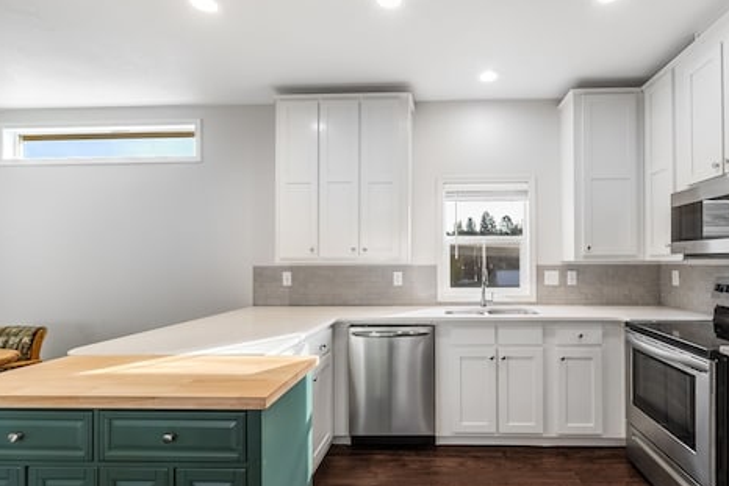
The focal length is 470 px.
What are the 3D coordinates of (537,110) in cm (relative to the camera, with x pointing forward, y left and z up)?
(381, -143, 109)

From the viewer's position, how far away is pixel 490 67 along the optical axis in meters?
3.20

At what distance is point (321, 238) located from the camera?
362cm

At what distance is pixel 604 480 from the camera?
265 cm

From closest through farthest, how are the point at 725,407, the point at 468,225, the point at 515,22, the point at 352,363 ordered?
the point at 725,407 < the point at 515,22 < the point at 352,363 < the point at 468,225

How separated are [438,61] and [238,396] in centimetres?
253

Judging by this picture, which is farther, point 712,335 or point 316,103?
point 316,103

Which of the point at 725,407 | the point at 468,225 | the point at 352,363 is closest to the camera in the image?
the point at 725,407

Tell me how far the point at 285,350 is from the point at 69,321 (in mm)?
2825

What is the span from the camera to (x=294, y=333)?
8.30 ft

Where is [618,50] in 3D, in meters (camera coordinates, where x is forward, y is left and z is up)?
(2.89, -1.61, 1.21)

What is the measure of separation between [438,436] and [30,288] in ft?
12.1

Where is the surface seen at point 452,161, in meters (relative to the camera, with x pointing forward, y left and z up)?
(3.89, -0.75, 0.68)

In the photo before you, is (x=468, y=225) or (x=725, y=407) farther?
(x=468, y=225)

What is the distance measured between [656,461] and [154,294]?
3.88 m

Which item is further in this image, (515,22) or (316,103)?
(316,103)

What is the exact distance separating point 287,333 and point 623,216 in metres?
2.55

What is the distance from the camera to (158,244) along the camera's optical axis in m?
4.17

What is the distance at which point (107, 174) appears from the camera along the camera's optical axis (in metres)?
4.22

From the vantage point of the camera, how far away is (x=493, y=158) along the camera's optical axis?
12.6 feet

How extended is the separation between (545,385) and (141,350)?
2502 millimetres

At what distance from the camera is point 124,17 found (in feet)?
8.80

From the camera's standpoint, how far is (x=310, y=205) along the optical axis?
3.62 meters
